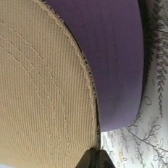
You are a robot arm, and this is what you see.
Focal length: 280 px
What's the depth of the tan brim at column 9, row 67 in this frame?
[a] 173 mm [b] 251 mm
a
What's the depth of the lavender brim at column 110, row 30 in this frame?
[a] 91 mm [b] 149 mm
b
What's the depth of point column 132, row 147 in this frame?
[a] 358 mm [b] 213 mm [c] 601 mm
b
